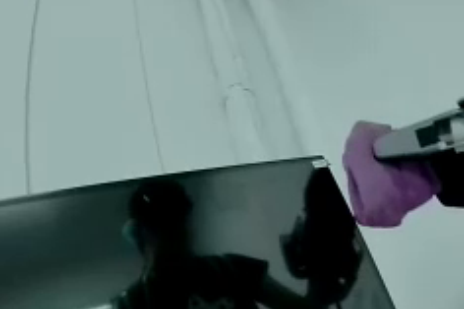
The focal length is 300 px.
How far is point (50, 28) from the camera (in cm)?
66.3
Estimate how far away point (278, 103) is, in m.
0.96
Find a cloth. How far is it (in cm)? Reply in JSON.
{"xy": [386, 193], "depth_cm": 30.7}
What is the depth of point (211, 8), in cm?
85.7
